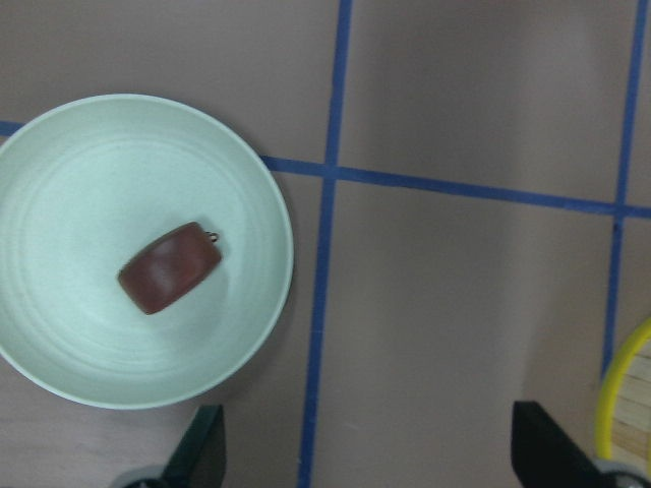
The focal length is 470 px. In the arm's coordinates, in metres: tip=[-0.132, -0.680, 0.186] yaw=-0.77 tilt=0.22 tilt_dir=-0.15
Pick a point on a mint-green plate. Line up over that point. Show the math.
Mint-green plate: at (107, 172)
Spot straight below the gripper: (300, 329)
Gap right in the picture ~ -0.131 m
Gap up in the picture ~ 0.110 m
Picture right, in the arm's axes = (cos(yaw), sin(yaw)) = (cos(-0.77), sin(-0.77)) = (0.718, -0.696)
Picture up, in the arm's axes = (-sin(yaw), cos(yaw)) = (0.696, 0.718)
Move = gap right * picture right + gap up * picture up = -0.131 * (0.718, -0.696) + 0.110 * (0.696, 0.718) = (-0.017, 0.170) m
Goal = tip + move = (-0.132, -0.680) + (-0.017, 0.170) = (-0.149, -0.510) m
Length of the move = sqrt((-0.017)**2 + 0.170**2) = 0.171 m
Lined up to begin with (within 0.02 m)? 0.171 >= 0.02, so no
